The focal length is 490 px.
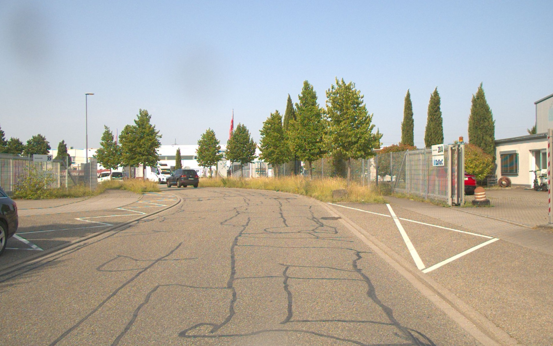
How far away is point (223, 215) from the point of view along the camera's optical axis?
16.2 m

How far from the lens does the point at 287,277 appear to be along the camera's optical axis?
7.10 m

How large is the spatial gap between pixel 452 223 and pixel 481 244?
3465 mm

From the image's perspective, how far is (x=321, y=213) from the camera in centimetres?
1698

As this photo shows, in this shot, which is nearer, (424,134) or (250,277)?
(250,277)

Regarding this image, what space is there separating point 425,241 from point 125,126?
36.2 meters

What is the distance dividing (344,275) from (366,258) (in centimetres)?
145

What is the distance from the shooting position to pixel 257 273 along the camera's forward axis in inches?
287

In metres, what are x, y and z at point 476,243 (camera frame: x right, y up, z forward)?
(3.83, -1.28, 9.38)

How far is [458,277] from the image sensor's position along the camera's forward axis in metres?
6.80

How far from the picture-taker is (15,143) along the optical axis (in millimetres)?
61443

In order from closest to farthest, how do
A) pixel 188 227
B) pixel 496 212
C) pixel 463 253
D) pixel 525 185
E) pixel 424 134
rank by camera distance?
1. pixel 463 253
2. pixel 188 227
3. pixel 496 212
4. pixel 525 185
5. pixel 424 134

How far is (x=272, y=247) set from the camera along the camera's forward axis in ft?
31.6

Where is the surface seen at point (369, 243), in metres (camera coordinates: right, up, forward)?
(1.94, -1.41, 10.24)

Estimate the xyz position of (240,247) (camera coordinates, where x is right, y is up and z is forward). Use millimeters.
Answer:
(-694, -1391, 9620)

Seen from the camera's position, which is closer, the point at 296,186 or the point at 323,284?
the point at 323,284

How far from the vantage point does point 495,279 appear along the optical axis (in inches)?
259

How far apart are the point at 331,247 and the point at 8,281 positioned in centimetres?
563

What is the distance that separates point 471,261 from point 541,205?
35.5ft

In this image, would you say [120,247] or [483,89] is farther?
[483,89]

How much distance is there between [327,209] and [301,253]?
31.3 feet

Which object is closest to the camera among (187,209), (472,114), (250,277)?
(250,277)

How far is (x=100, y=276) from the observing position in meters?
7.28
